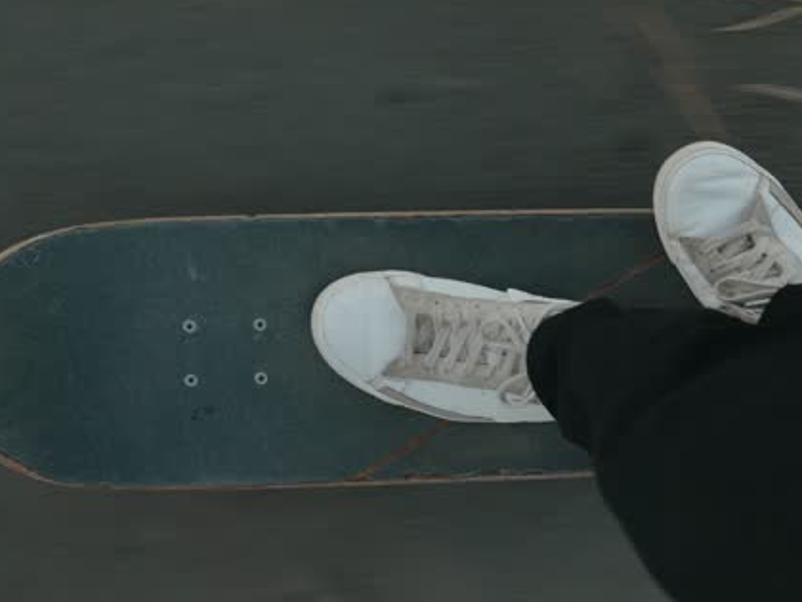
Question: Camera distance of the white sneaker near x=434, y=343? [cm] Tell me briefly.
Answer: Roughly 88.3 cm from the viewpoint.

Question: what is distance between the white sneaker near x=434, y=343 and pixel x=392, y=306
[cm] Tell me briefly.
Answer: Roughly 4.1 cm in a straight line.

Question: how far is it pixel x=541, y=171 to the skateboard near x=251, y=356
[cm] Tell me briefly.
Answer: Around 26.5 cm, point to point.

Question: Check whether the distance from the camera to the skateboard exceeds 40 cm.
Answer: yes

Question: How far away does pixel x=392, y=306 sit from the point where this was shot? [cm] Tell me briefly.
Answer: Roughly 88.2 cm.

